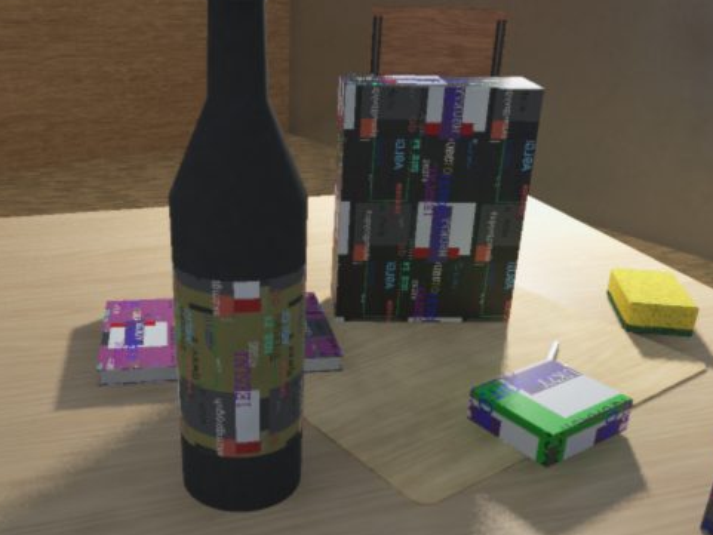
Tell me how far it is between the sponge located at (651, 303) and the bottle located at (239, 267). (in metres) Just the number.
0.451
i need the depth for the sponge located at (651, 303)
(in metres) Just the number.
0.716
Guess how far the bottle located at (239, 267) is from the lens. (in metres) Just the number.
0.402
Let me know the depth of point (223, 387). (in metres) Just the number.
0.428
